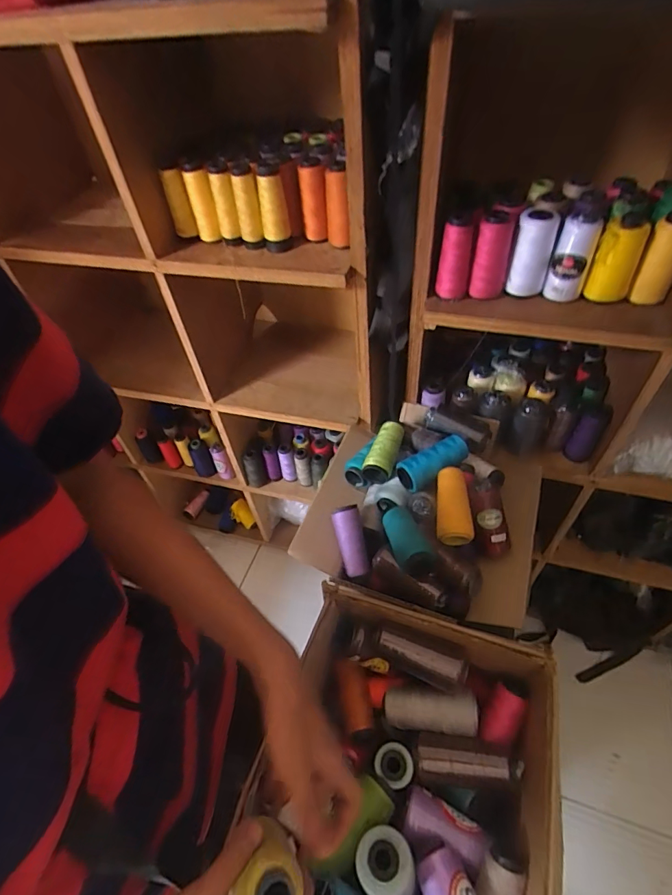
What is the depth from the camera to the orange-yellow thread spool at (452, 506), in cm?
65.1
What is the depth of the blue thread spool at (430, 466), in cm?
69.8
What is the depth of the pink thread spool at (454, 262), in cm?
61.0
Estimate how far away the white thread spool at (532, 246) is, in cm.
60.0
